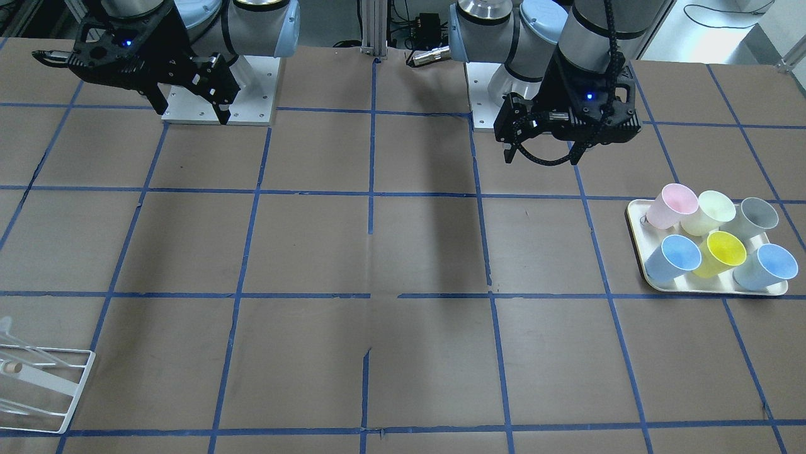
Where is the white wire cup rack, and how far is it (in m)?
(40, 388), 0.735 m
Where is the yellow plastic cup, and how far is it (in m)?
(721, 251), 0.890 m
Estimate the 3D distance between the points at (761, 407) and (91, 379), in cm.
117.5
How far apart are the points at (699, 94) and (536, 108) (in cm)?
93.0
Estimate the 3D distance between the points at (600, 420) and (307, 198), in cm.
70.6
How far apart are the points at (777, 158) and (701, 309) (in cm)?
51.7
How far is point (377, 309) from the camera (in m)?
0.838
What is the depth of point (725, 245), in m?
0.880
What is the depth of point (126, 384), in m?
0.752
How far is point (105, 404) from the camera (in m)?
0.735
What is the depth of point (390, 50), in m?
1.183
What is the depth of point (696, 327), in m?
0.857
